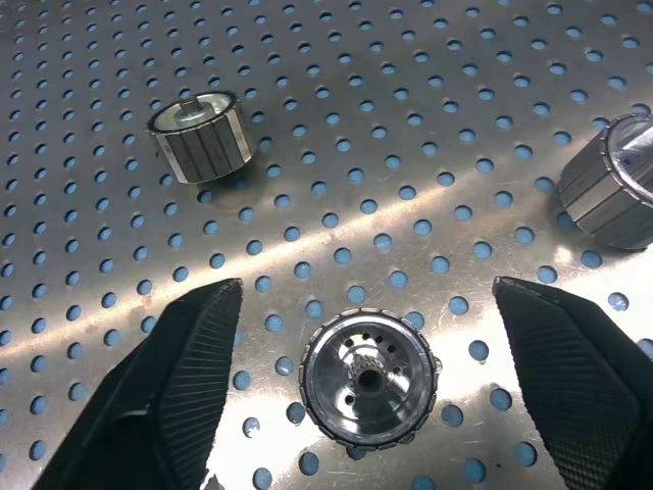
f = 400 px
Q: Could you estimate how far the steel tray at (429, 124) is from the camera? Reply in plain English.
A: The steel tray at (429, 124) sits 20 cm from the camera.
Q: Please give distance of the steel tray at (429, 124) from the roller at (367, 379). Reply in plain English.
A: The Euclidean distance from the steel tray at (429, 124) to the roller at (367, 379) measures 13 cm.
Q: I need to know if the point at (607, 175) is closer than 6 cm to the camera.
A: No
Q: camera to the roller at (367, 379) distance pls
Reply in plain English.
A: The roller at (367, 379) has a depth from the camera of 15 cm.
Q: Measure how far the point at (578, 17) and the point at (197, 303) are from each other. Reply in plain English.
A: Taking depth into account, the point at (578, 17) and the point at (197, 303) are 25 cm apart.
